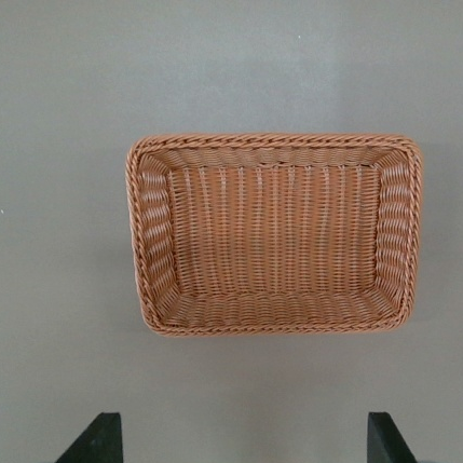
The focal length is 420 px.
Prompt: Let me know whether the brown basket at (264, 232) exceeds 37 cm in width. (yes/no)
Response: No.

